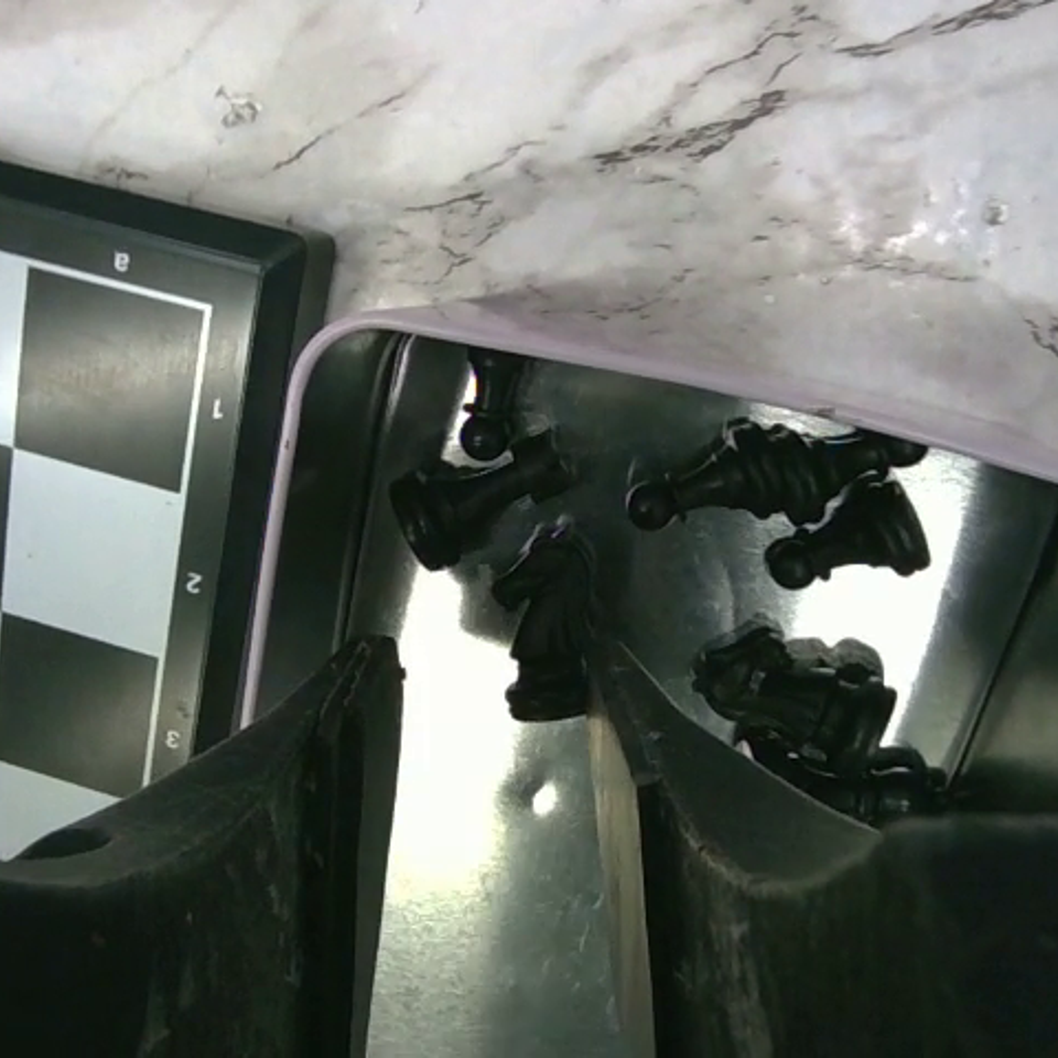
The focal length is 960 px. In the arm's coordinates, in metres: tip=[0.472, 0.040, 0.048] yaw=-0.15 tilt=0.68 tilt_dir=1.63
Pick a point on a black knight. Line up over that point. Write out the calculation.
Black knight: at (549, 629)
Going straight down, the gripper lands at: (508, 624)
Offset right in the image ≈ 0.007 m
Offset up in the image ≈ 0.000 m
Image right, in the arm's axes = (cos(yaw), sin(yaw)) = (cos(-0.15), sin(-0.15)) = (0.989, -0.149)
Image up, in the arm's axes = (-sin(yaw), cos(yaw)) = (0.149, 0.989)
Move = offset right * image right + offset up * image up = 0.007 * (0.989, -0.149) + 0.000 * (0.149, 0.989) = (0.007, -0.001) m
Goal = tip + move = (0.472, 0.040) + (0.007, -0.001) = (0.479, 0.039) m
Length of the move = sqrt(0.007^2 + (-0.001)^2) = 0.007 m
Lined up before the move (within 0.02 m)? 0.007 < 0.02, so yes
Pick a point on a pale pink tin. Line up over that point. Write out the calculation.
Pale pink tin: at (728, 375)
Going straight down, the gripper lands at: (508, 624)
Offset right in the image ≈ 0.036 m
Offset up in the image ≈ 0.043 m
Image right, in the arm's axes = (cos(yaw), sin(yaw)) = (cos(-0.15), sin(-0.15)) = (0.989, -0.149)
Image up, in the arm's axes = (-sin(yaw), cos(yaw)) = (0.149, 0.989)
Move = offset right * image right + offset up * image up = 0.036 * (0.989, -0.149) + 0.043 * (0.149, 0.989) = (0.042, 0.037) m
Goal = tip + move = (0.472, 0.040) + (0.042, 0.037) = (0.514, 0.077) m
Length of the move = sqrt(0.042^2 + 0.037^2) = 0.056 m
Lined up before the move (within 0.02 m)? 0.056 >= 0.02, so no
